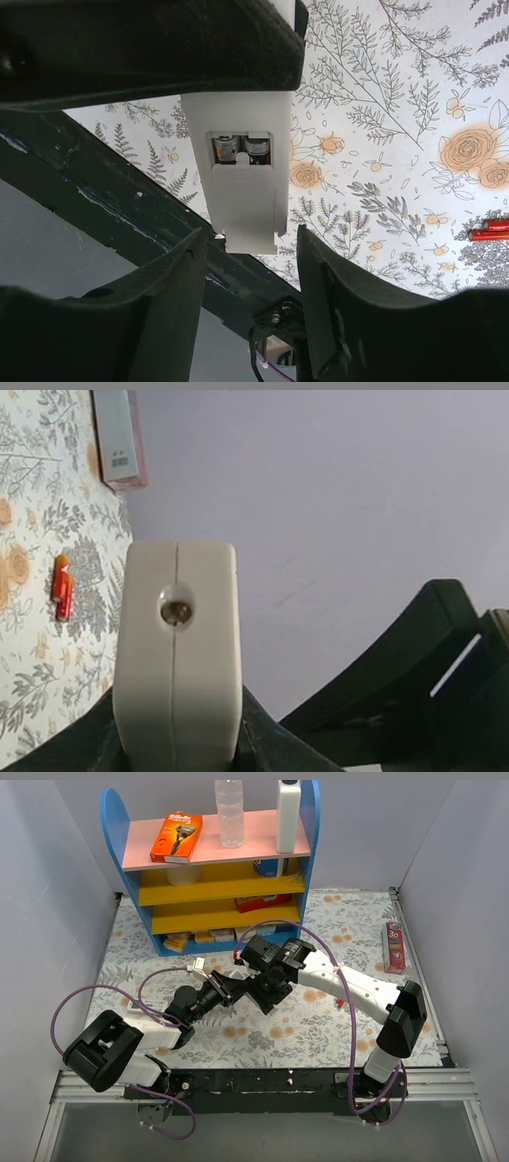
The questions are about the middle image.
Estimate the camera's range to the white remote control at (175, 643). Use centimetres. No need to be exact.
approx. 8 cm

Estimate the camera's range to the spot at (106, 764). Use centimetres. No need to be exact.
approx. 8 cm

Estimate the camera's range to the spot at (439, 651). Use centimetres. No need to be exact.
approx. 17 cm

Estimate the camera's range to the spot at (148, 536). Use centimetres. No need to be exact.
approx. 74 cm

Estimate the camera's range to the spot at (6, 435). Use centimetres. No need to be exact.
approx. 38 cm

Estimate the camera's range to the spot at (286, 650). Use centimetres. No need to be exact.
approx. 75 cm

